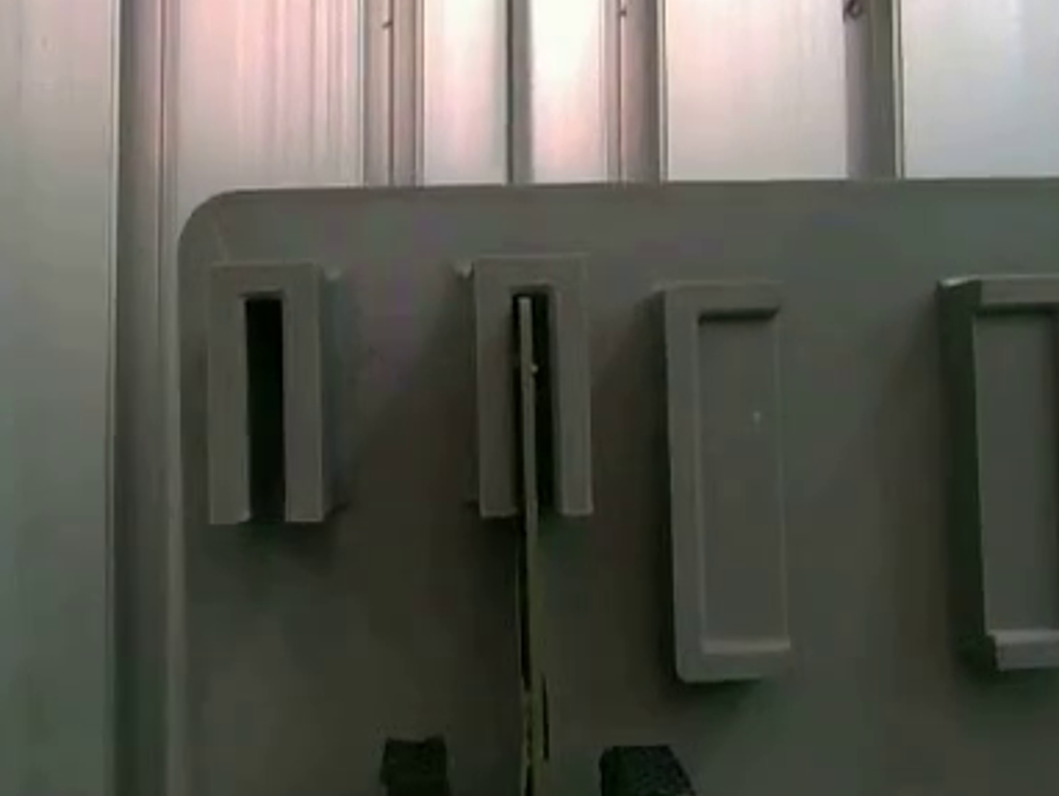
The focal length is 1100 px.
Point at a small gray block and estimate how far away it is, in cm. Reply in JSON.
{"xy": [1016, 334], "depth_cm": 16.5}
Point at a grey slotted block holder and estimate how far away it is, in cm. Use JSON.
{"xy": [885, 486], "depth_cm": 17.0}
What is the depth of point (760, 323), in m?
0.16
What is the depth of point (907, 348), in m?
0.17
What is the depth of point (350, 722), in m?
0.17
